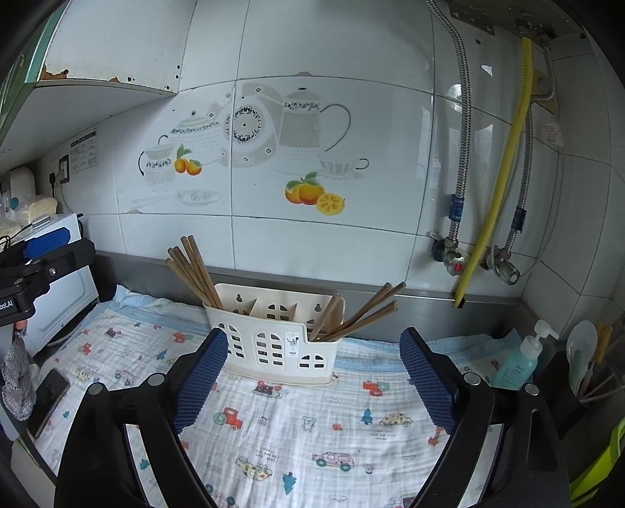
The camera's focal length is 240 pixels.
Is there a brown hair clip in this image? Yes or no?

No.

How long would a straight line from the cream slotted utensil holder @ (x=274, y=344) to the point at (x=499, y=289) be? Measure in centimetres. A rough figure will do.

Approx. 48 cm.

